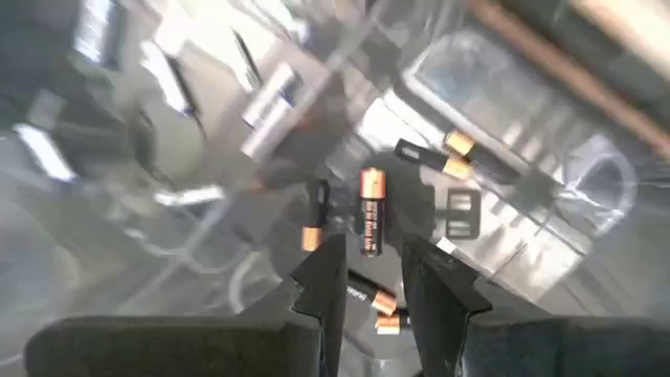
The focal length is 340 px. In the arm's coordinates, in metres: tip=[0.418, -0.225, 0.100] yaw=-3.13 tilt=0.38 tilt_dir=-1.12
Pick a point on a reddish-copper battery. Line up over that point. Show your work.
Reddish-copper battery: at (373, 177)
Going straight down, the gripper lands at: (381, 221)
Gap right in the picture ≈ -0.004 m
Gap up in the picture ≈ 0.025 m
Picture right, in the arm's axes = (cos(yaw), sin(yaw)) = (cos(-3.13), sin(-3.13)) = (-1.000, -0.012)
Picture up, in the arm's axes = (-sin(yaw), cos(yaw)) = (0.012, -1.000)
Move = gap right × picture right + gap up × picture up = -0.004 × (-1.000, -0.012) + 0.025 × (0.012, -1.000) = (0.004, -0.025) m
Goal = tip + move = (0.418, -0.225) + (0.004, -0.025) = (0.422, -0.250) m
Distance to move = √(0.004² + (-0.025)²) = 0.025 m
Lined up before moving (within 0.02 m)? 0.025 ≥ 0.02, so no
